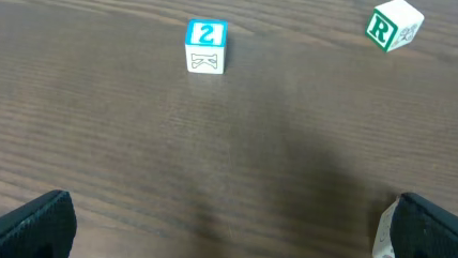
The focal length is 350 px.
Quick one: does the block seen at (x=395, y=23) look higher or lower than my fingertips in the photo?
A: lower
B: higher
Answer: B
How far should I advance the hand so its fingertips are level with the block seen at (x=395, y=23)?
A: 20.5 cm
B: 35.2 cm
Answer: A
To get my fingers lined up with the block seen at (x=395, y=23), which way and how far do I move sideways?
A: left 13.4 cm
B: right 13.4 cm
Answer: B
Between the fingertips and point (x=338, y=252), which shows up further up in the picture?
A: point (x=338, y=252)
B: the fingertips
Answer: B
